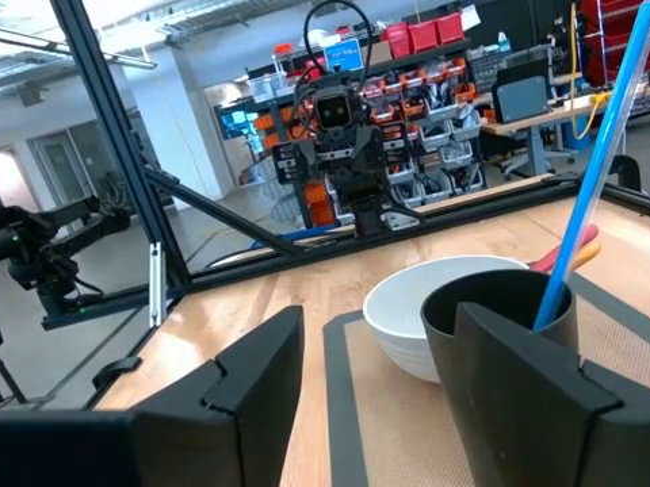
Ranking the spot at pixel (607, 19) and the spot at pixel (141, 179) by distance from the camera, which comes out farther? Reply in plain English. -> That's the spot at pixel (607, 19).
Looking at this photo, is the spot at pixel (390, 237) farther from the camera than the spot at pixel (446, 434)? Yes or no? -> yes
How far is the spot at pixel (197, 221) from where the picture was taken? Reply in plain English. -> Approximately 5.27 meters.
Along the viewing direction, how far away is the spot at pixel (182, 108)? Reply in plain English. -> The depth is 5.20 meters.
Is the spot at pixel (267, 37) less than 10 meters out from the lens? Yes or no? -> yes
